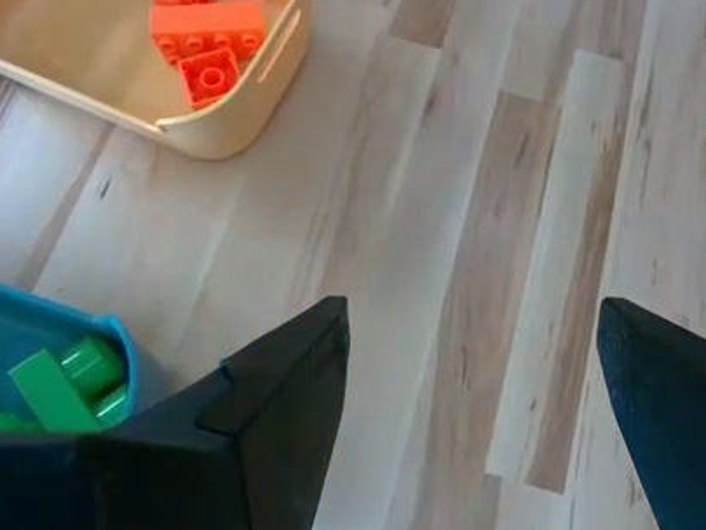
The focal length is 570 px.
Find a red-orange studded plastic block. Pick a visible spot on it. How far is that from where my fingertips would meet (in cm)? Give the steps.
Where the fingertips would meet: at (485, 327), depth ≈ 11.0 cm
Red-orange studded plastic block: at (194, 30), depth ≈ 33.3 cm
Forward = object depth − fingertip depth = 33.3 − 11.0 = 22.3 cm
Right of the fingertips ≈ -15.2 cm
Down from the fingertips ≈ -13.7 cm
Distance = √(forward² + right² + down²) = √(22.3² + (-15.2)² + (-13.7)²) = 30.3 cm
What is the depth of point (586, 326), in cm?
33.1
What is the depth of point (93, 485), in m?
0.035
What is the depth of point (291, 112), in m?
0.357
